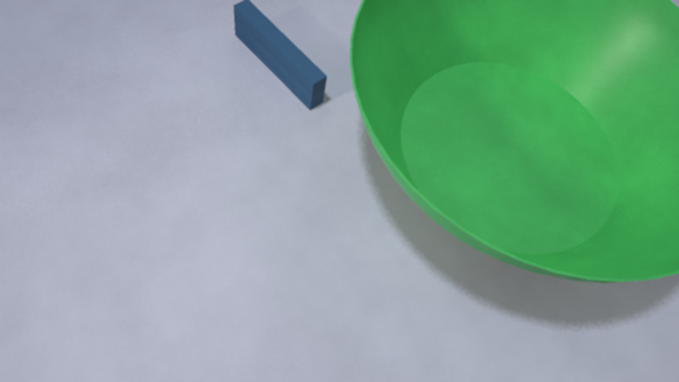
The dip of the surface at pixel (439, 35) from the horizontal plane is 54°.
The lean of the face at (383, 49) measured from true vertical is 32°.
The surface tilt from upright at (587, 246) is 39°.
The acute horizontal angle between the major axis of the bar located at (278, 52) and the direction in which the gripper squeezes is 47°.
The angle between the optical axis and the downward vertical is 31°.
